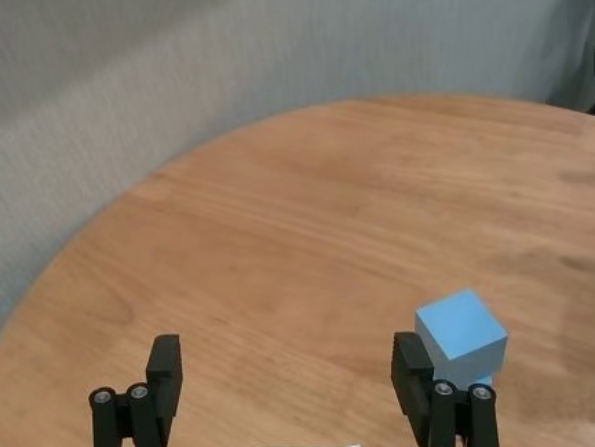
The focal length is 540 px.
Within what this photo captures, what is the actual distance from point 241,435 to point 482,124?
33.4 centimetres

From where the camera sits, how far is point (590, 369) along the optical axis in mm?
329

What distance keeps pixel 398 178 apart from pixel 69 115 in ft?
0.913

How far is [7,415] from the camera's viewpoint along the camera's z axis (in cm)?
35.4

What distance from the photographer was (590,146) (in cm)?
45.3

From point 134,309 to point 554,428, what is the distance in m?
0.283

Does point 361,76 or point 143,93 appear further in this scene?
point 361,76

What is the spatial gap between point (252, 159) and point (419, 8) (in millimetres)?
386

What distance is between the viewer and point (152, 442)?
0.425 ft

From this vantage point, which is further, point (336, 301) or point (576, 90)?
point (576, 90)

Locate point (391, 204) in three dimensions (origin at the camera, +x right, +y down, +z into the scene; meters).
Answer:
(0.075, -0.015, 0.440)

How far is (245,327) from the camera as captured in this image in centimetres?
37.9

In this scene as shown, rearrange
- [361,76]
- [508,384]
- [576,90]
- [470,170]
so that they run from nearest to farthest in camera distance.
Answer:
[508,384]
[470,170]
[361,76]
[576,90]

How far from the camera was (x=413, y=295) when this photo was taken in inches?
14.92

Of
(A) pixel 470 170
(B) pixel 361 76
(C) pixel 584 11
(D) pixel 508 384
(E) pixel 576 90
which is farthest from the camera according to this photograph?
(E) pixel 576 90

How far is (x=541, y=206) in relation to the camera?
41.8 centimetres

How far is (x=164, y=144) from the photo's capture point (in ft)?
1.685

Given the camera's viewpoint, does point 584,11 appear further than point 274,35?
Yes

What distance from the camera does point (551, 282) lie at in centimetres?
37.2

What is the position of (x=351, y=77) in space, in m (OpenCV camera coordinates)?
(0.068, -0.186, 0.690)

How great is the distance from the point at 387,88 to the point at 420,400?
0.662m

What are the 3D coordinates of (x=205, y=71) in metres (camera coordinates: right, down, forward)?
(-0.089, -0.147, 0.512)

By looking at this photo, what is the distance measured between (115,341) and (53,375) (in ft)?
0.158
